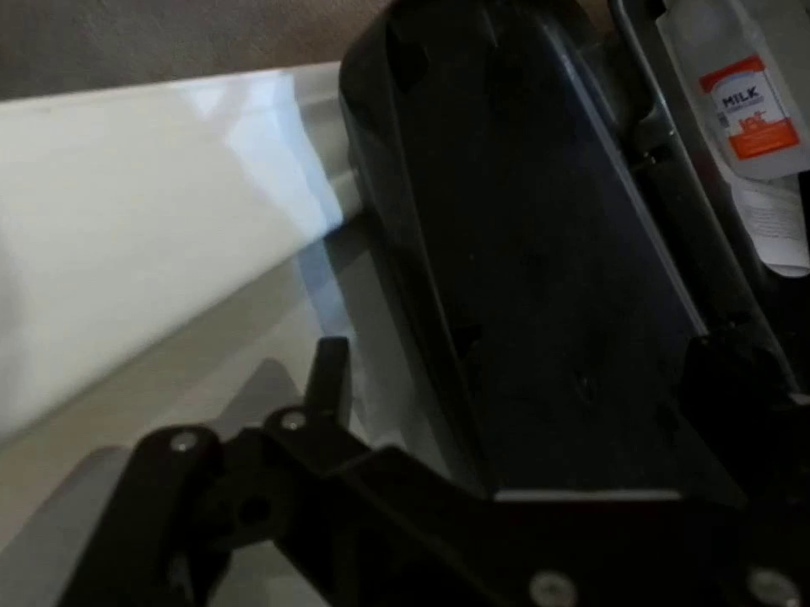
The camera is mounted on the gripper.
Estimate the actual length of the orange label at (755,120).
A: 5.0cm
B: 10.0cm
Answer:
B
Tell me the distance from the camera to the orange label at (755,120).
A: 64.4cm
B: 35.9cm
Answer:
A
